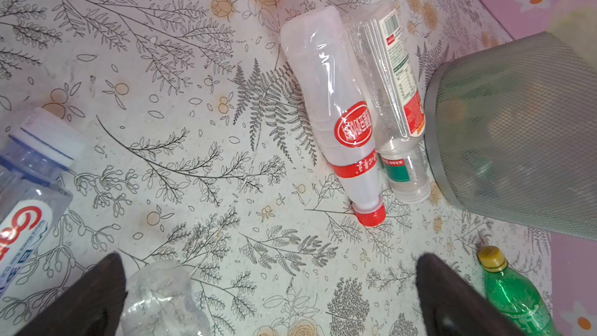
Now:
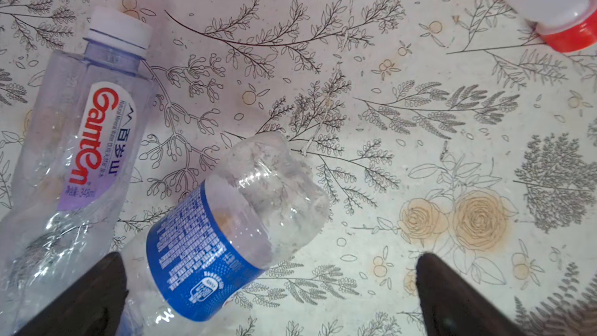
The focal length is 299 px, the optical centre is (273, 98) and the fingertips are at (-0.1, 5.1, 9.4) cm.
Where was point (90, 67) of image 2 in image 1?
[23, 181]
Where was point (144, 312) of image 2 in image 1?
out of view
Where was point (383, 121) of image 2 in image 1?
[255, 255]
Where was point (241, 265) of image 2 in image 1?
out of view
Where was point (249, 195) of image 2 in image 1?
[125, 322]
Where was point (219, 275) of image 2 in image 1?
out of view
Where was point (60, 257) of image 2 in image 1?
out of view
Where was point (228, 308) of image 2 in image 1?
out of view
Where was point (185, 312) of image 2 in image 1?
out of view
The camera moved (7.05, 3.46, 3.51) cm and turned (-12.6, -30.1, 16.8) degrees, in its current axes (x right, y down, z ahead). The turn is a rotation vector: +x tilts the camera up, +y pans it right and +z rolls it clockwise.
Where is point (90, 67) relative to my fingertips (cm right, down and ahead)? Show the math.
Same point in image 1: (23, 181)
Lens distortion: small
Corrected for the turn = (23, 181) rotated by (12.6, 30.1, -16.8) degrees = (241, 135)
Disparity in x = 241 − 90 = 151 px
Pixels from centre = 241 − 273 = -32 px
Depth = (focal length × move right − pixels from centre × move ahead) ÷ disparity = (299 × 7.05 − (-32) × 3.51) ÷ 151 = (2107.95 − (-112.32)) ÷ 151 = 2220.27 ÷ 151 = 14.7 cm
Right of the camera = (x − centre x) × depth ÷ focal length = (90 − 273) × 14.7 ÷ 299 = -9.0 cm
Down from the camera = (y − centre y) × depth ÷ focal length = (67 − 98) × 14.7 ÷ 299 = -1.5 cm
From the fingertips = (right, down, depth) − fingertips = (-9.0, -1.5, 14.7) − (-0.1, 5.1, 9.4) = (-8.9, -6.6, 5.3) cm
Is that point where the fingertips would close? no
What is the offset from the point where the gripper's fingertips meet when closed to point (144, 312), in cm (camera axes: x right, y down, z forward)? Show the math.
Same point in image 1: out of view, so can't triangulate
Depth by eye ≈ 15.3 cm
Right of the camera ≈ -6.6 cm
Down from the camera ≈ 10.2 cm
From the fingertips = (right, down, depth) − fingertips = (-6.6, 10.2, 15.3) − (-0.1, 5.1, 9.4) = (-6.5, 5.1, 5.9) cm
Is that point where the fingertips would close? no
